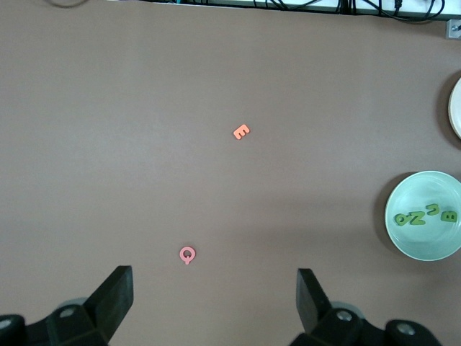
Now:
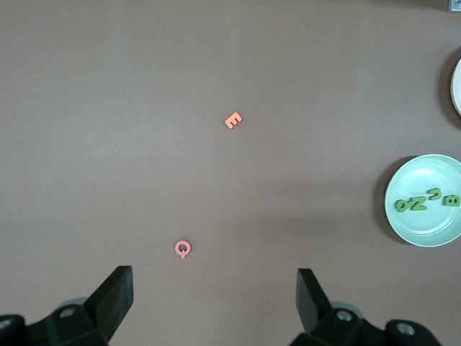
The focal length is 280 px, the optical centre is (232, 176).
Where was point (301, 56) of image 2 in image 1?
[308, 73]
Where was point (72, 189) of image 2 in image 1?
[81, 192]
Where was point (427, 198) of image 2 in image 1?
[425, 213]
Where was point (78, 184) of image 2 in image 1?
[87, 187]
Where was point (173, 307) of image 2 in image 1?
[175, 313]
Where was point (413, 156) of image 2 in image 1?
[413, 172]
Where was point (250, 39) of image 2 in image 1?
[260, 55]
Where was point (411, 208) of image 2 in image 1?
[410, 222]
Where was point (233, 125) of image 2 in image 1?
[241, 136]
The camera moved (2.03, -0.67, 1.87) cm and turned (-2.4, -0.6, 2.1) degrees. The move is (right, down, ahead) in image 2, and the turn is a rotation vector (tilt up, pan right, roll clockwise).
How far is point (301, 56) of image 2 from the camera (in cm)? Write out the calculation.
In image 1: (308, 73)
Lens distortion: small
With the camera's turn undone = (308, 73) rotated by (2.4, 0.6, -2.1) degrees = (308, 56)
Shift in x = 308 - 301 = 7 px, too small to triangulate
Estimated depth ≈ 58.3 cm
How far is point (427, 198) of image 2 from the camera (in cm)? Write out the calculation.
In image 1: (425, 213)
Lens distortion: small
With the camera's turn undone = (425, 213) rotated by (2.4, 0.6, -2.1) degrees = (430, 194)
Shift in y = 194 - 198 = -4 px, too small to triangulate
Estimated depth ≈ 60.3 cm
